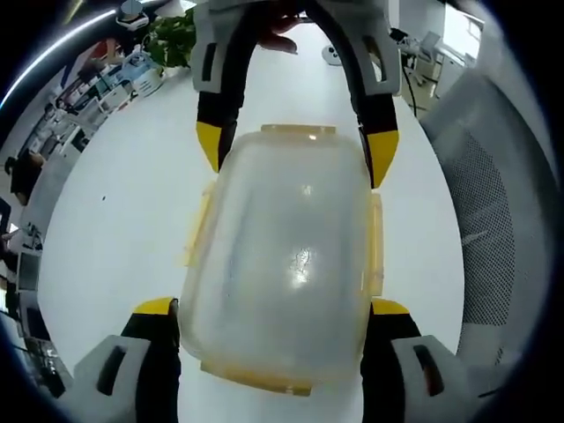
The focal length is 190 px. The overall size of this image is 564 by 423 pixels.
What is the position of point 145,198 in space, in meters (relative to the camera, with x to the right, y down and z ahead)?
(-0.198, -0.022, 0.229)

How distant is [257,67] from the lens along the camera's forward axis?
38.5cm

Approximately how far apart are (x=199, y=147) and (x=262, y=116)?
0.355ft

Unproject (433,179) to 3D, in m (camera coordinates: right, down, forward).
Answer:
(0.208, -0.046, 0.183)

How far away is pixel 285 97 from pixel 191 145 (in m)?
0.181

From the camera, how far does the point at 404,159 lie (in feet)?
0.658

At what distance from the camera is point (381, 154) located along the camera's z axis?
9.8 centimetres

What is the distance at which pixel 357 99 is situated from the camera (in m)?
0.080

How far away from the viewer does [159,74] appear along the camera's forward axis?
0.485m

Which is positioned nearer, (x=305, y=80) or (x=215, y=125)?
(x=215, y=125)

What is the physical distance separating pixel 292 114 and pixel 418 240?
24.5 cm

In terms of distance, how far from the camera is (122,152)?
312 millimetres

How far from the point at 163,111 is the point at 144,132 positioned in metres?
0.078

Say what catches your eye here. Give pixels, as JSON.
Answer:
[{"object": "clear plastic food container", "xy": [287, 256]}, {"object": "potted plant", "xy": [174, 37]}, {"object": "mesh chair", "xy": [493, 220]}, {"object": "white table", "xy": [115, 220]}]

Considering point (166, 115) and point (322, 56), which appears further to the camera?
point (322, 56)

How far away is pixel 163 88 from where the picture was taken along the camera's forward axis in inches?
18.53

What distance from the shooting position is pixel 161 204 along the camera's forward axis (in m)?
0.218

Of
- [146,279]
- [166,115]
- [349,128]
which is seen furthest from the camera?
[166,115]
